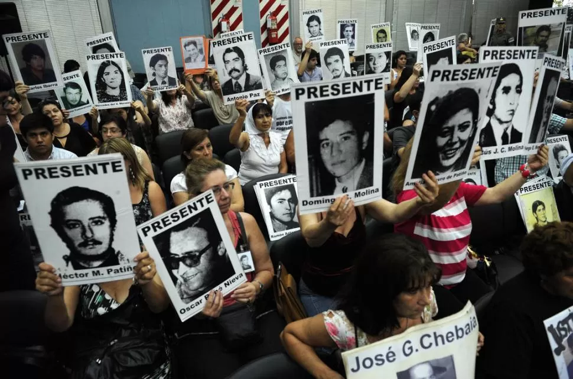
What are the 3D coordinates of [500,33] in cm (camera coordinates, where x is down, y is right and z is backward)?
(-397, 546, -991)

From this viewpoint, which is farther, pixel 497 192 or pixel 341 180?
pixel 497 192

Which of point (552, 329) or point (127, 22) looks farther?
point (127, 22)

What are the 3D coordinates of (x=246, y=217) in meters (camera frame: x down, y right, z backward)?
(0.16, -0.24, -2.30)

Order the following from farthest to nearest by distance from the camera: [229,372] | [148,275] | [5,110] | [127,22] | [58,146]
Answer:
[127,22] → [58,146] → [5,110] → [229,372] → [148,275]

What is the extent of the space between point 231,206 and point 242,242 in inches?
30.4

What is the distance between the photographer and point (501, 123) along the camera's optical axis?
2.19 m

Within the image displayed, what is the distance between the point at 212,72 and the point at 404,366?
4.23 meters

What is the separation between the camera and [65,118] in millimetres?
4188

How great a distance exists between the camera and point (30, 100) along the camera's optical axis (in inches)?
237

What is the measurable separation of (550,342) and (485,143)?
1115mm

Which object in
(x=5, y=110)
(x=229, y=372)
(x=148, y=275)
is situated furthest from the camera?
(x=5, y=110)

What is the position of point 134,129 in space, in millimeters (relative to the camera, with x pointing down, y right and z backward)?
(-761, -1921, -4910)

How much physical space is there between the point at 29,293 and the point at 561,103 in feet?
18.4

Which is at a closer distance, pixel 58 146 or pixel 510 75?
pixel 510 75

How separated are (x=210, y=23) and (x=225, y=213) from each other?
7775mm

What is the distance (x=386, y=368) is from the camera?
4.16 feet

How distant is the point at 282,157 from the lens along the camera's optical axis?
159 inches

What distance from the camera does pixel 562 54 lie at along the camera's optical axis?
14.1ft

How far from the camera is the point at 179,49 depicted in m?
8.77

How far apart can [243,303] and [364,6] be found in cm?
1089

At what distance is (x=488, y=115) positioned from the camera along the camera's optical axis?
7.08 feet

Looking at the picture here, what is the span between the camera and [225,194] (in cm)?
213
